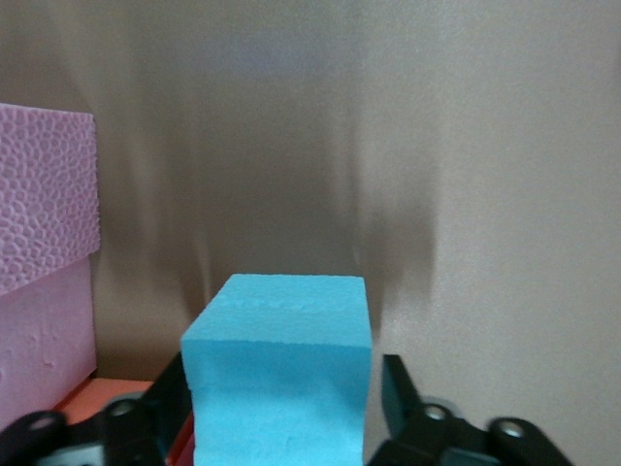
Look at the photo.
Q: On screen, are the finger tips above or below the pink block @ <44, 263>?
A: In the image, the finger tips are below the pink block @ <44, 263>.
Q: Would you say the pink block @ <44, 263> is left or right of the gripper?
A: The pink block @ <44, 263>? left.
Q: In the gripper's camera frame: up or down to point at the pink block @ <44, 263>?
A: Go up.
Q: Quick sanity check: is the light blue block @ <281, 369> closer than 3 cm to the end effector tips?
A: no
